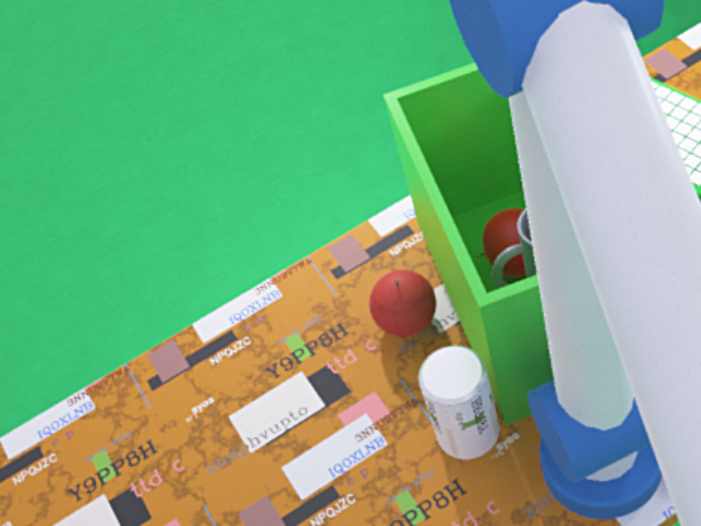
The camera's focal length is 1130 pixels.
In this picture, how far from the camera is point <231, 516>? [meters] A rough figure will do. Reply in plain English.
Depth: 1.2 m.
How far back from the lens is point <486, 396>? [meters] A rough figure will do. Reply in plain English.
Around 1.1 m.
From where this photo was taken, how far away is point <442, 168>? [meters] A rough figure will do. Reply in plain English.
1.3 m.
